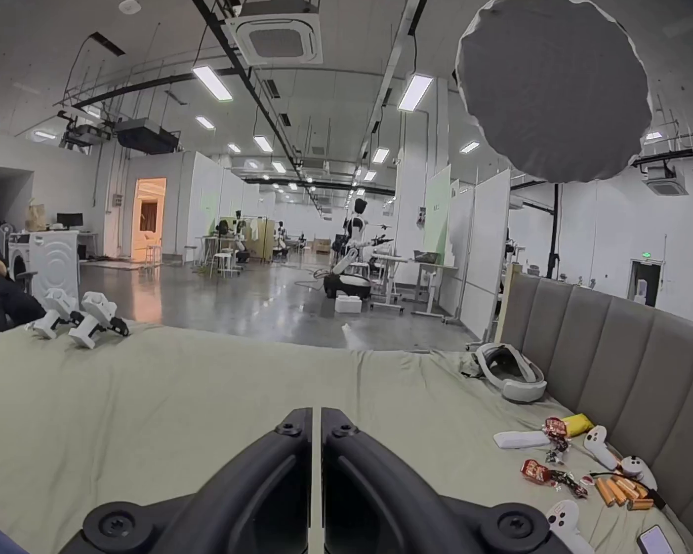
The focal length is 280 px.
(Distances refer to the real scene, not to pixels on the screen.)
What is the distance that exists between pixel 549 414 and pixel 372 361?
586 mm

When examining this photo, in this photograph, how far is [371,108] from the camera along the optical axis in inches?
247.38

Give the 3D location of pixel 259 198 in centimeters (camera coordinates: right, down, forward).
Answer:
(-226.2, -209.4, 700.6)

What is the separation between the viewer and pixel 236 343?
2.976 feet

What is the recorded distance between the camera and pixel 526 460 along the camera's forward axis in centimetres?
41.9

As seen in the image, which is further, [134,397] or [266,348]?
[266,348]

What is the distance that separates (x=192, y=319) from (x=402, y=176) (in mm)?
5065

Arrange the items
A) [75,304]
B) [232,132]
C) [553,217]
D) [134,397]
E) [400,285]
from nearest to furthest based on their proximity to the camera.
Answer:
[134,397]
[75,304]
[553,217]
[400,285]
[232,132]

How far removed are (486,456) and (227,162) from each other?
27.342 feet

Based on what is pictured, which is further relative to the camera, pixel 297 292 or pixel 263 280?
pixel 263 280

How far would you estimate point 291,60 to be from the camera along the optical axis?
116.72 inches

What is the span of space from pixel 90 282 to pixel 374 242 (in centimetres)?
484.2

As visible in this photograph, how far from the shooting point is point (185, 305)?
3.126m

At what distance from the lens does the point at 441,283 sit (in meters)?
4.277

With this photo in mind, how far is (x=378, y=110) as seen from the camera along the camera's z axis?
5.899 metres

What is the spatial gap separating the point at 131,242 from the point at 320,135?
19.348 ft

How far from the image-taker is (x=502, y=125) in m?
0.947

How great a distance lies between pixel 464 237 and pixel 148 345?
3620 millimetres

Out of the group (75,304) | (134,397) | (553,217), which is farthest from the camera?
(553,217)

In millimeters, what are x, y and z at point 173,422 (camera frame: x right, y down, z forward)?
(-337, 287, 432)

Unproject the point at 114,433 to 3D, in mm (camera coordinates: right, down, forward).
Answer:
(-423, 287, 341)

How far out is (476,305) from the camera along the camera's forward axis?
9.673 feet
